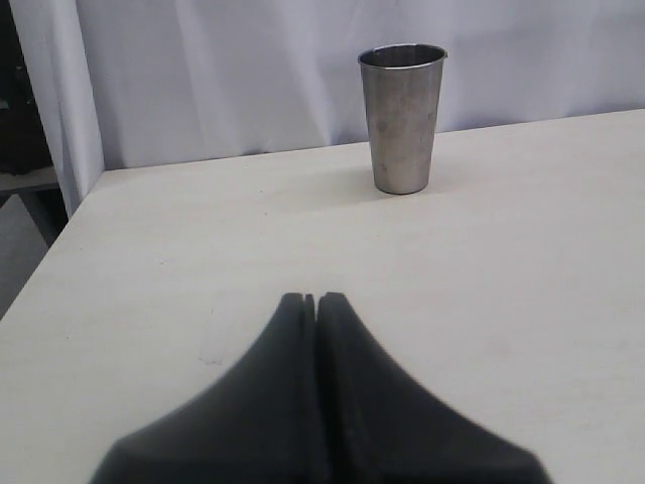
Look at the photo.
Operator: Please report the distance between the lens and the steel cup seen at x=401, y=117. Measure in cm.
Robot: The depth is 49.4 cm.
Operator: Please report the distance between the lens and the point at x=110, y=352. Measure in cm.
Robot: The depth is 38.8 cm.
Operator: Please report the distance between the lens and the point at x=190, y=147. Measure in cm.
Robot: The depth is 68.0 cm.
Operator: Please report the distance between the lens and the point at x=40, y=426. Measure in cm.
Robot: The depth is 33.6 cm.
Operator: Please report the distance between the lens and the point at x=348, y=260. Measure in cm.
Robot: The depth is 45.6 cm.
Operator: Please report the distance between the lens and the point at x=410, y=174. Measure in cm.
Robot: The depth is 53.4 cm.
